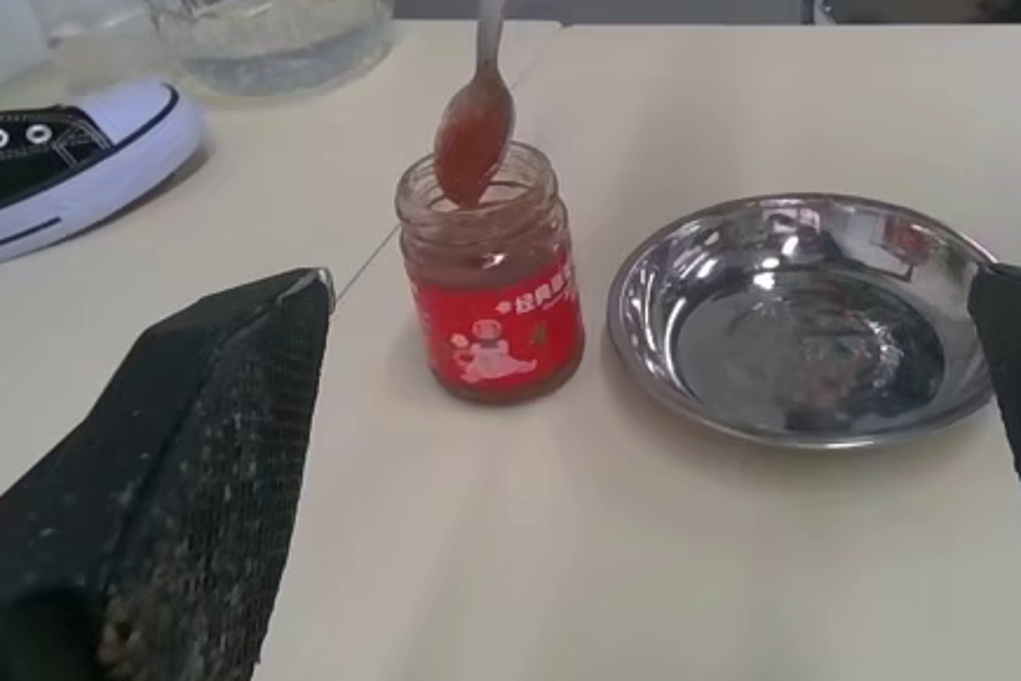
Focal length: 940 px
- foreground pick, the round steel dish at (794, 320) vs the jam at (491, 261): the jam
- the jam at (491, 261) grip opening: 5.2 cm
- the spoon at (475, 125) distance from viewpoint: 27.9 cm
